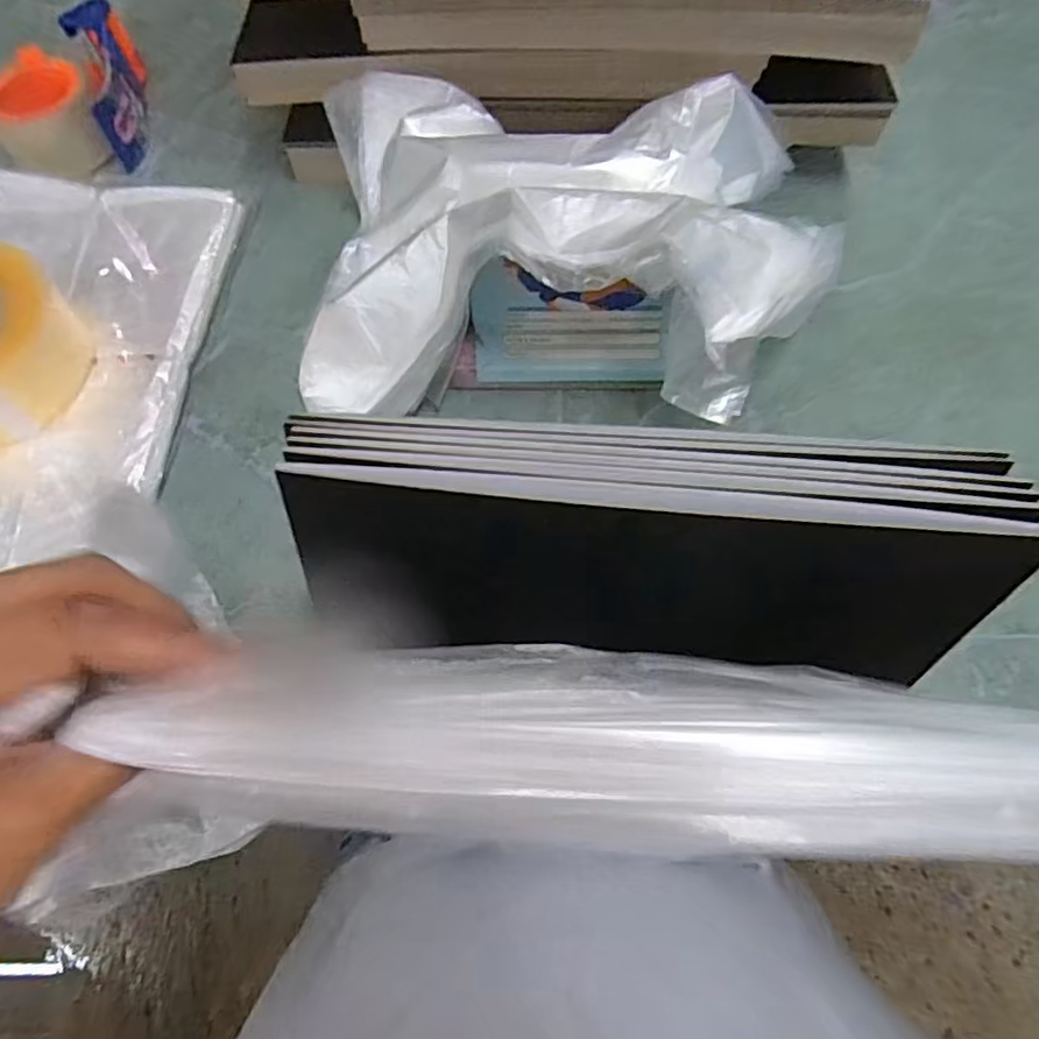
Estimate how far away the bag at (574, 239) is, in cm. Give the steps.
Edges: (342, 250), (840, 260)
Physical span ≈ 32.8 cm
Span in the image = sqrt((840 - 342)^2 + (260 - 250)^2) = 498 px
Focal length ≈ 660 px
Depth = focal length * physical span / span in the image = 660 * 32.8 / 498 = 43.5 cm
